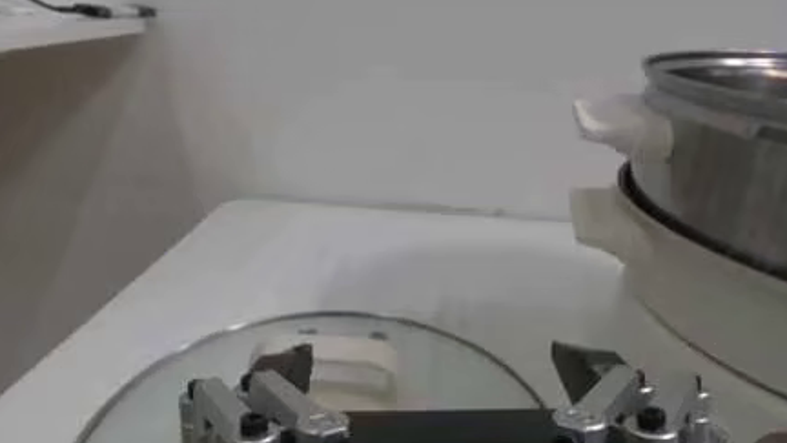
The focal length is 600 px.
**Question:** What would you say the width of the white handle at (x=618, y=123) is? Roughly is fine.
**Answer:** It's about 4cm across.

**Question:** Range to the lid at (x=394, y=365)? Roughly is fine.
**Answer:** The depth is 32cm.

**Question:** Tell me how far into the scene the white handle at (x=618, y=123) sits, measured from the camera. Roughly is fine.
**Answer:** Depth: 31cm.

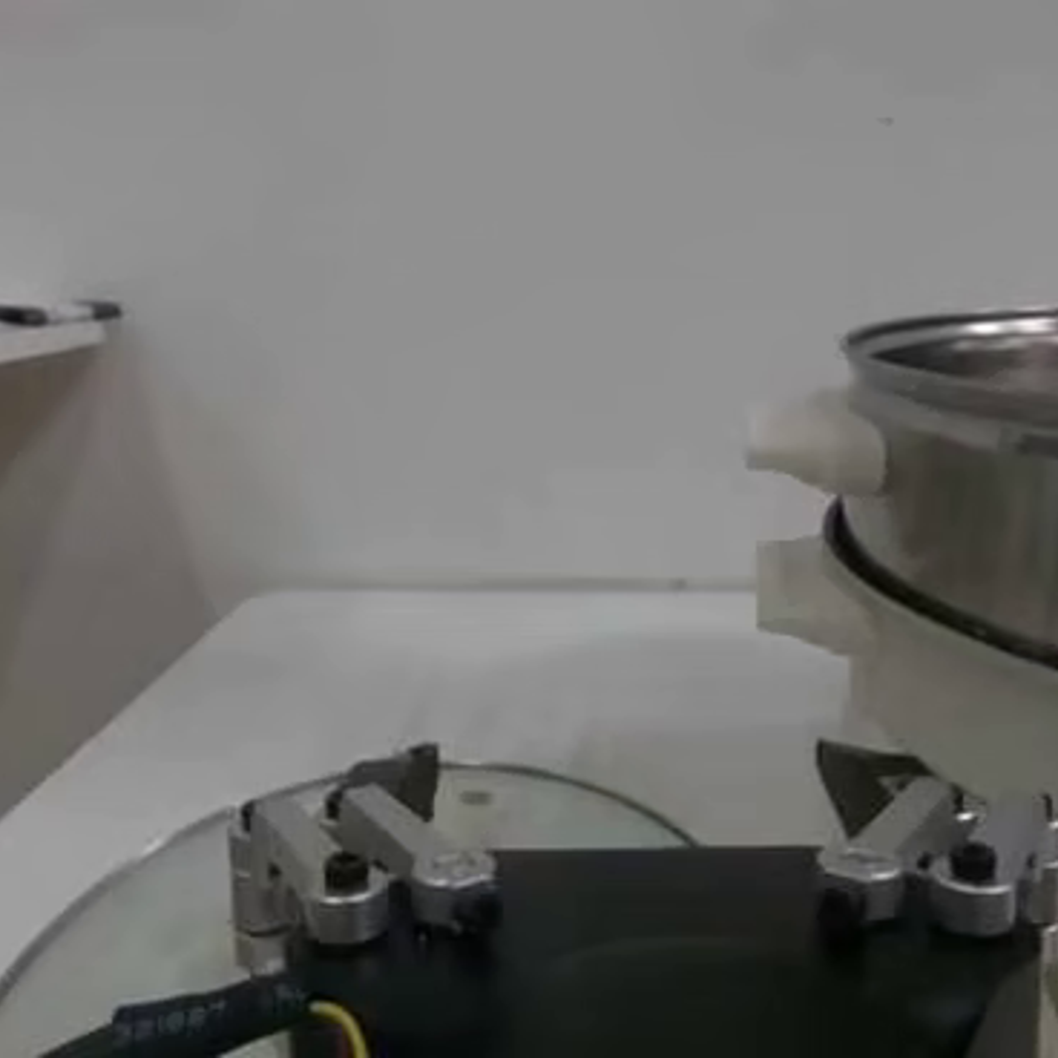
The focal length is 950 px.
**Question:** Range to the white handle at (x=817, y=441)? Roughly is fine.
**Answer:** The depth is 31cm.

